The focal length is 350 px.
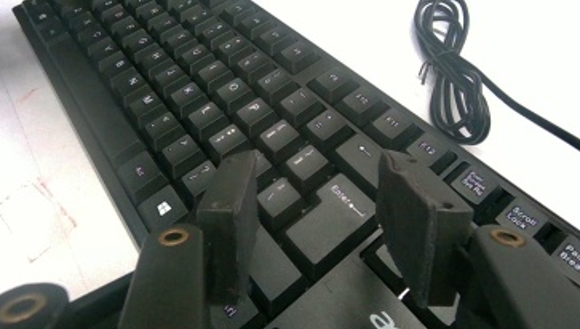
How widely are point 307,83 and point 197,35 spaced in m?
0.080

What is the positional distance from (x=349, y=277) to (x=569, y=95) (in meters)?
0.162

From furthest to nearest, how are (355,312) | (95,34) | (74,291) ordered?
(95,34) → (74,291) → (355,312)

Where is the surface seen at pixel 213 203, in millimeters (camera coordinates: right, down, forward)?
(-17, 9, 78)

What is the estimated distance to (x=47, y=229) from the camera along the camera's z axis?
0.526 ft

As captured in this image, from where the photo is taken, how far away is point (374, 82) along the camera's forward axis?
19.9 centimetres

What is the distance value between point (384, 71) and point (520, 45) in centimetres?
8.6

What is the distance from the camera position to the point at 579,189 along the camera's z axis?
0.153m

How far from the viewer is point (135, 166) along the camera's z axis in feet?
0.503

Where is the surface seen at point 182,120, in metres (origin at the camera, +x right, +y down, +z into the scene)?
(-0.052, -0.022, 0.170)

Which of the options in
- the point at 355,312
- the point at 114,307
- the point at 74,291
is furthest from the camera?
the point at 74,291

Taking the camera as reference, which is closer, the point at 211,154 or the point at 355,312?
the point at 355,312

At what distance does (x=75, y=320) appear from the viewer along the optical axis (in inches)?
2.34

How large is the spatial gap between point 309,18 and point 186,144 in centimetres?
13.6

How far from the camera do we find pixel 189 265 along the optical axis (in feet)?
0.208

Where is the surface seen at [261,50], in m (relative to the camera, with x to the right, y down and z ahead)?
(-0.016, -0.064, 0.194)

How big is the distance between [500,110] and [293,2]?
0.511 ft

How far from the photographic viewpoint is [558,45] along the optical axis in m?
0.207

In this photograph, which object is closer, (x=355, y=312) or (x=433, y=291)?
(x=433, y=291)

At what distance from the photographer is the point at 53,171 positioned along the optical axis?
0.179 m

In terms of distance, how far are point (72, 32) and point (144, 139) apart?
114 mm

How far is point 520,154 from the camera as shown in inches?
6.51

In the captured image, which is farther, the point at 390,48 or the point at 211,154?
the point at 390,48
